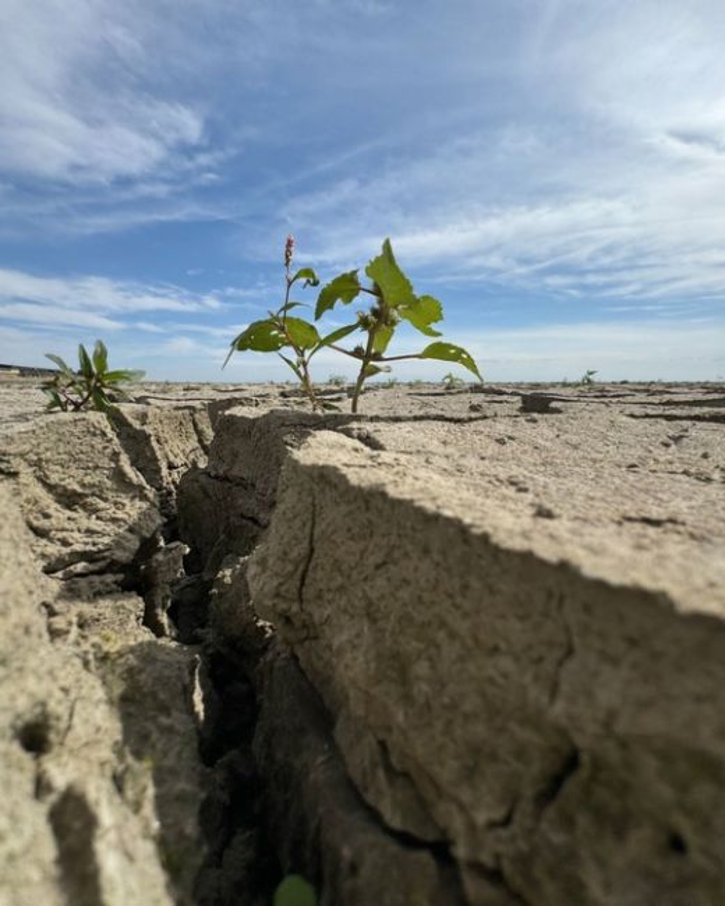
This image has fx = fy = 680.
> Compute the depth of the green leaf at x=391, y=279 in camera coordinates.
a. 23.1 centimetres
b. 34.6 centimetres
b
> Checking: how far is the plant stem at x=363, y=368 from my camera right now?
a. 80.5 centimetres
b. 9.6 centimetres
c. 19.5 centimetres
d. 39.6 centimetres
d
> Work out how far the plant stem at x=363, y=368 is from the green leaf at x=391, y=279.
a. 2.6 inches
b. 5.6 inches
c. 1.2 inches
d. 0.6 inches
a
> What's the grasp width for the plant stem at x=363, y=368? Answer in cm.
0.3 centimetres
